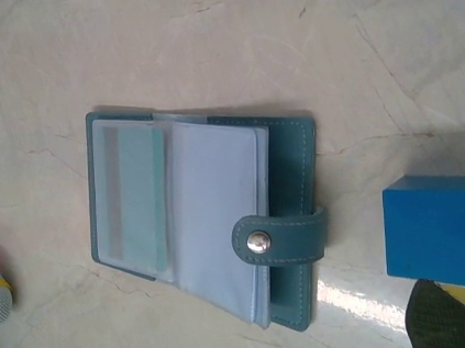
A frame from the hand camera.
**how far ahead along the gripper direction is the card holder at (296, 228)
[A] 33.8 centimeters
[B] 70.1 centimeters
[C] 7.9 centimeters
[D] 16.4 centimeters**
C

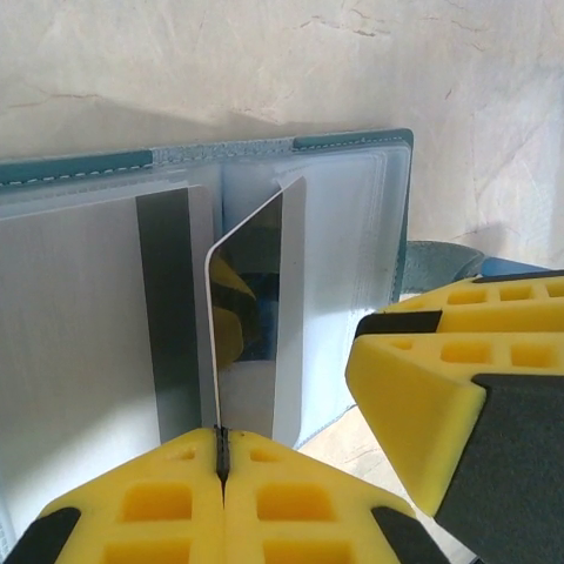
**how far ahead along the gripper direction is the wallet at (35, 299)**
1.1 centimeters

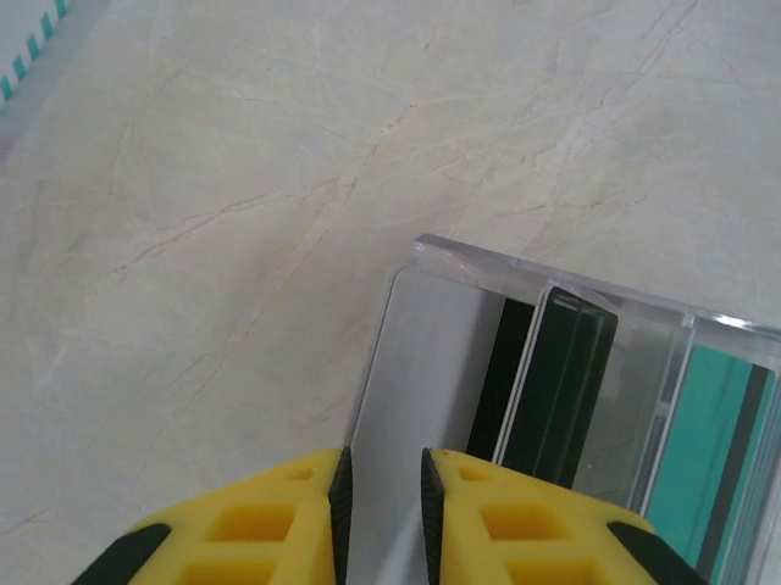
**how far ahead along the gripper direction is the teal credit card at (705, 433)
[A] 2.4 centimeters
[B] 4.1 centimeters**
A

